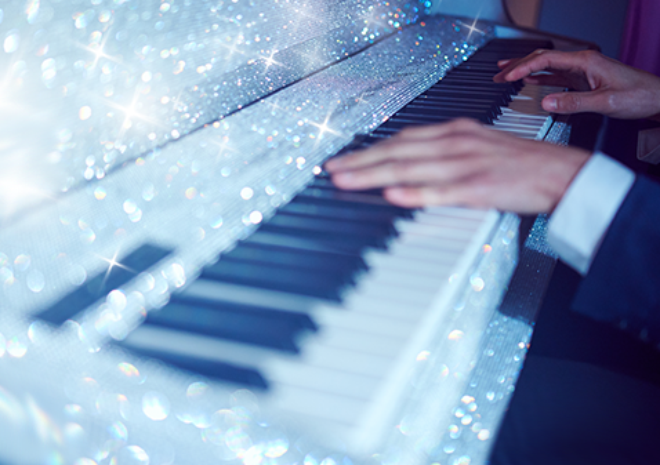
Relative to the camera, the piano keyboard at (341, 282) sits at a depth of 35 inches.
